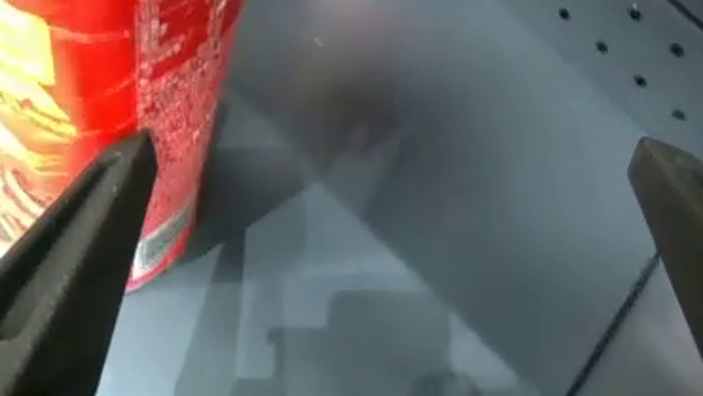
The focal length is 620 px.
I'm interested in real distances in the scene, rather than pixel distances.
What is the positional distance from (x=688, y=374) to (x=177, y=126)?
10.66 inches

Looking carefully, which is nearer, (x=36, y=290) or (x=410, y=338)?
(x=36, y=290)

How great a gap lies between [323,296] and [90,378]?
16.3 centimetres

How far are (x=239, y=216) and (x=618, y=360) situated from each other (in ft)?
0.605

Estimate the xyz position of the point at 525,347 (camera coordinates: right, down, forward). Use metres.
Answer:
(0.076, 0.066, 0.273)

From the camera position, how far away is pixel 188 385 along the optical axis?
0.222 m

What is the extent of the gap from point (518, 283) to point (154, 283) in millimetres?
159

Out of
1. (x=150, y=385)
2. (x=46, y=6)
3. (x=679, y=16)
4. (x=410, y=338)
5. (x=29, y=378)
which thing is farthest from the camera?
(x=679, y=16)

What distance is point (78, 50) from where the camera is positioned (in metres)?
0.115

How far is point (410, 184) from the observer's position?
290 millimetres

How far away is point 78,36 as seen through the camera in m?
0.113

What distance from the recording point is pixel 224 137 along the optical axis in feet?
0.878

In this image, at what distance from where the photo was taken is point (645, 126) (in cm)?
35.3

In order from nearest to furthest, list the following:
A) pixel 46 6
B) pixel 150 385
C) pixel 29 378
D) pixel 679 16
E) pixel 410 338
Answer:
pixel 29 378 < pixel 46 6 < pixel 150 385 < pixel 410 338 < pixel 679 16

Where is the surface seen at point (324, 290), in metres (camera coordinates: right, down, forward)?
(-0.011, 0.038, 0.254)

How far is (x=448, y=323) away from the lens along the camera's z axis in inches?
10.44

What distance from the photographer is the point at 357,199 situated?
277mm

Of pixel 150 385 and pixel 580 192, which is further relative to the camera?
pixel 580 192

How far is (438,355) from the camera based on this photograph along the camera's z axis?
0.846 ft

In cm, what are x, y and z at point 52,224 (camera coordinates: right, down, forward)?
(-4.5, 0.4, 9.3)

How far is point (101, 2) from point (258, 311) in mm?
155

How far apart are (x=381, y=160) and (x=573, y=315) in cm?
11.4

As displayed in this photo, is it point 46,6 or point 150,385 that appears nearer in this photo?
point 46,6
